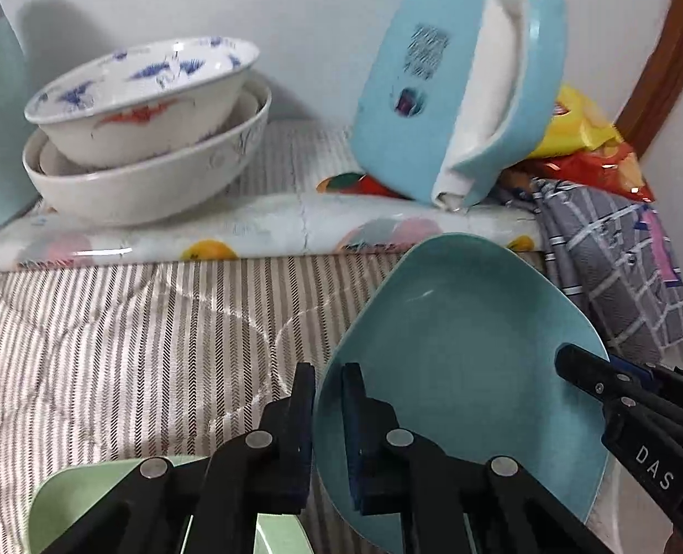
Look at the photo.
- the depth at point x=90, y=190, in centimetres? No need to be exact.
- 14cm
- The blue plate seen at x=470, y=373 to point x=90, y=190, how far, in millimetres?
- 219mm
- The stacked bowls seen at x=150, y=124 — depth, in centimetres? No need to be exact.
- 15cm
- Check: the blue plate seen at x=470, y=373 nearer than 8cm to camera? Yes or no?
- No
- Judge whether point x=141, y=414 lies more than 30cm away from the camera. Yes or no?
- No
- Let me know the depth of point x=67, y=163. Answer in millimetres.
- 159mm
